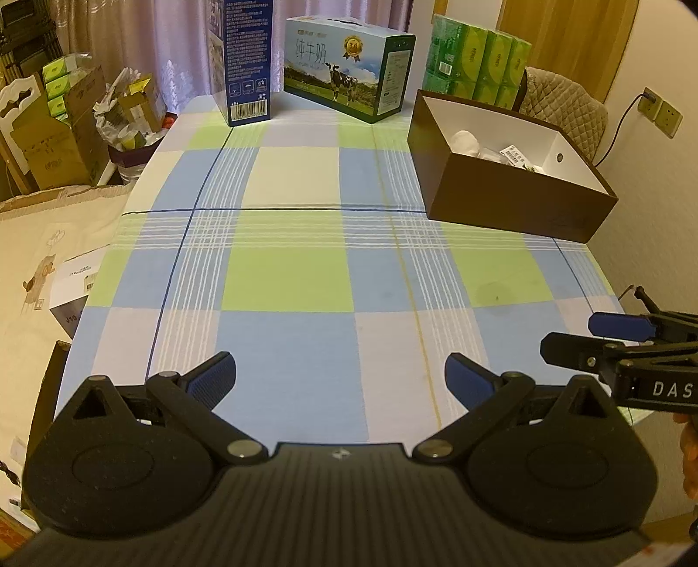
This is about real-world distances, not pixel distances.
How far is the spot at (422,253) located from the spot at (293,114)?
about 0.444 m
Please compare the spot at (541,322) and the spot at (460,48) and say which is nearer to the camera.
the spot at (541,322)
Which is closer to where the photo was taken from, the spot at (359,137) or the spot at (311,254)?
the spot at (311,254)
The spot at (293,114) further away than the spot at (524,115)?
yep
